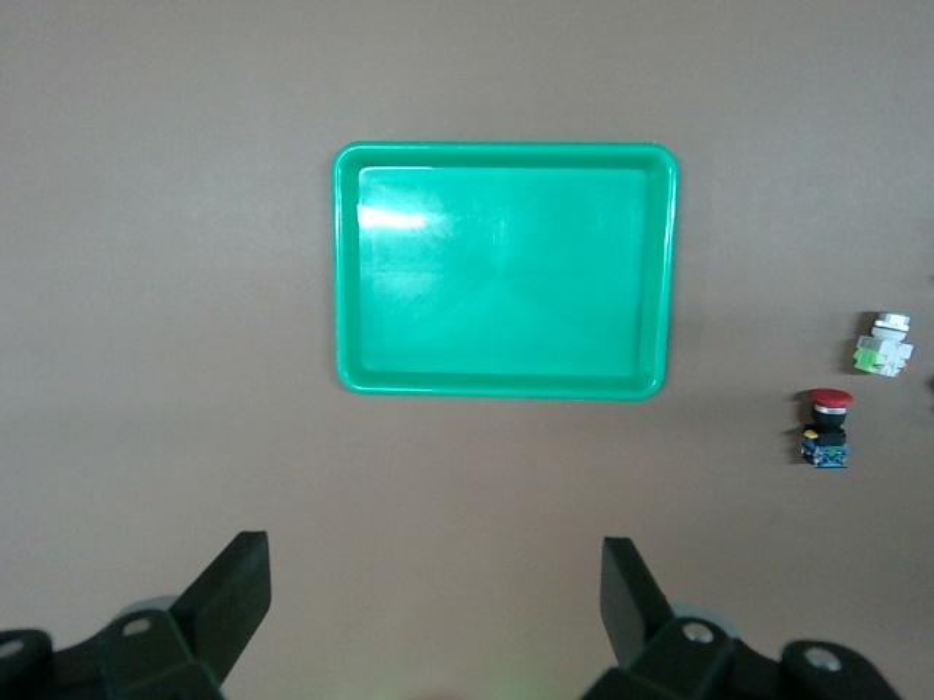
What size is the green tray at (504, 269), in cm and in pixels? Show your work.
Physical span ~ 33.8 cm
Opposite edges: (334, 270), (671, 272)
Apparent span = sqrt((671 - 334)**2 + (272 - 270)**2) = 337 px
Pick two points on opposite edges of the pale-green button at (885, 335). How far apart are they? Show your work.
Physical span ~ 6.1 cm
Opposite edges: (879, 373), (890, 313)
Apparent span = sqrt((890 - 879)**2 + (373 - 313)**2) = 61 px
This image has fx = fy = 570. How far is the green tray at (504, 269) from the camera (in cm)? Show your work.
Distance = focal length * physical span / apparent span = 570 * 33.8 / 337 = 57.2 cm
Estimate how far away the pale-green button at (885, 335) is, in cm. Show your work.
Distance = focal length * physical span / apparent span = 570 * 6.1 / 61 = 57.0 cm
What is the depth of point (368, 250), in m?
0.590
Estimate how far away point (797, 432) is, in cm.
60.7
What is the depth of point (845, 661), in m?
0.094
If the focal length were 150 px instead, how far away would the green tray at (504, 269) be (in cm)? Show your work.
Distance = focal length * physical span / apparent span = 150 * 33.8 / 337 = 15.0 cm
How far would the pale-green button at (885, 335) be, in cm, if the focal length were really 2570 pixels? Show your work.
Distance = focal length * physical span / apparent span = 2570 * 6.1 / 61 = 257.0 cm
